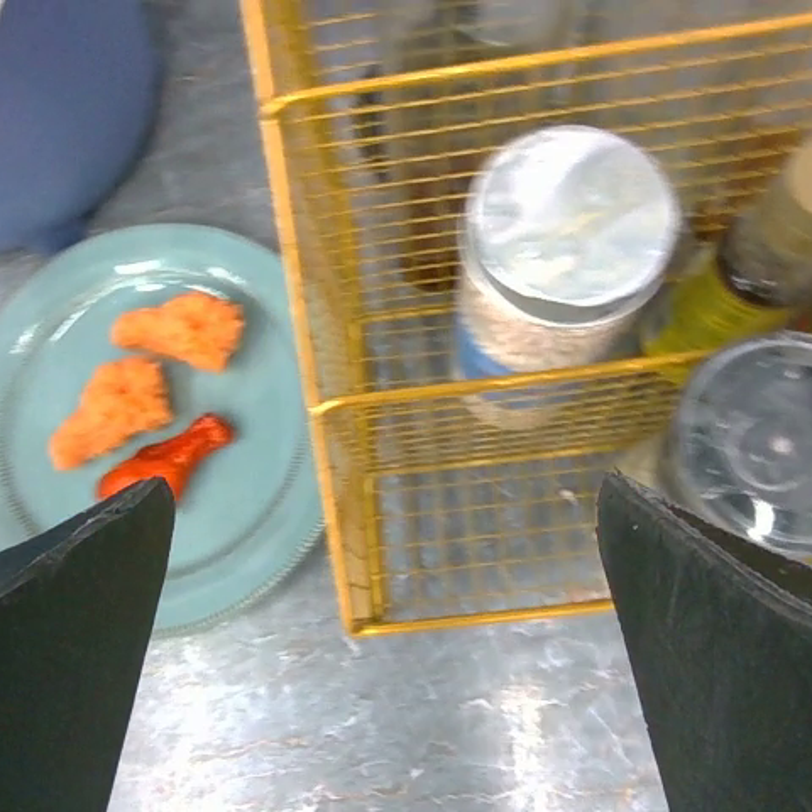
- Suppose the image is mirrored across its vertical midline. Is the teal plate near [251, 511] then right or left of centre?
= right
- Would the teal plate near [251, 511] sit on the right once the photo is rotated through 180 degrees?
= yes
